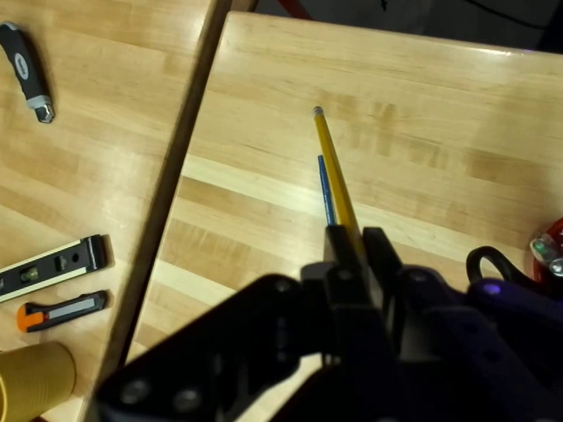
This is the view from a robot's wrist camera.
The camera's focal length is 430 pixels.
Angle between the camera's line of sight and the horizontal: 70°
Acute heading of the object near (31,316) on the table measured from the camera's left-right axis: 10°
